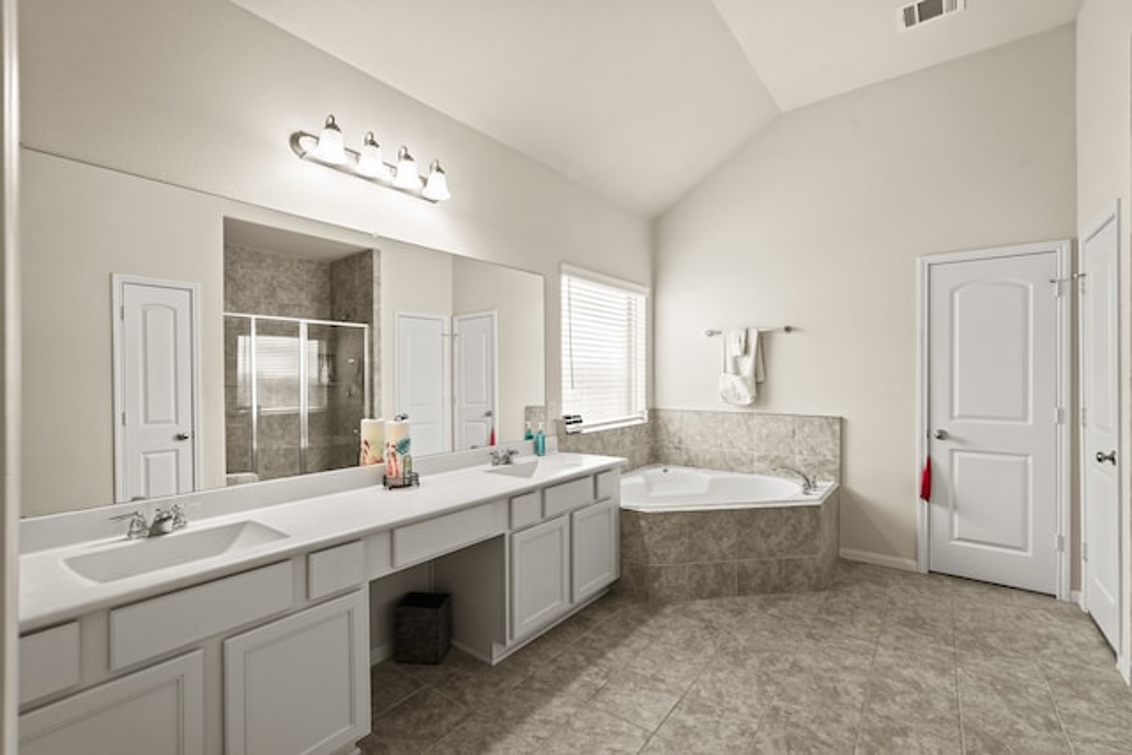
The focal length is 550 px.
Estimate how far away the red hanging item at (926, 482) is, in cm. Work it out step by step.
Endpoints: (927, 457), (925, 502)
Physical size ≈ 27.7 cm
Apparent size = √((927 - 925)² + (502 - 457)²) = 45 px
Distance = focal length × physical size / apparent size = 550 × 27.7 / 45 = 338.6 cm
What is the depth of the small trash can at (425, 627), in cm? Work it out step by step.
Endpoints: (421, 590), (421, 665)
Physical size ≈ 32.5 cm
Apparent size = 665 - 590 = 75 px
Distance = focal length × physical size / apparent size = 550 × 32.5 / 75 = 238.3 cm
